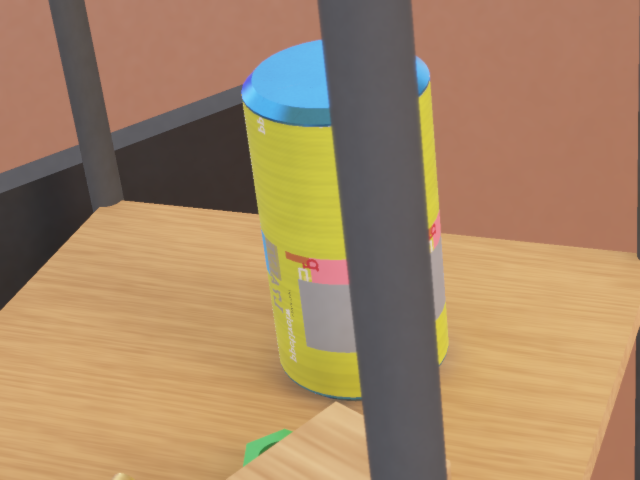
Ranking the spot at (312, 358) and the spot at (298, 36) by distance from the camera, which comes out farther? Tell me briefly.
The spot at (298, 36), it's more distant.
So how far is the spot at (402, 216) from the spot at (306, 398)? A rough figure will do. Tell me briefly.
30 centimeters or so.
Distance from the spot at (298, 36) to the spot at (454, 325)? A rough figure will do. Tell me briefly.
Around 318 centimeters.
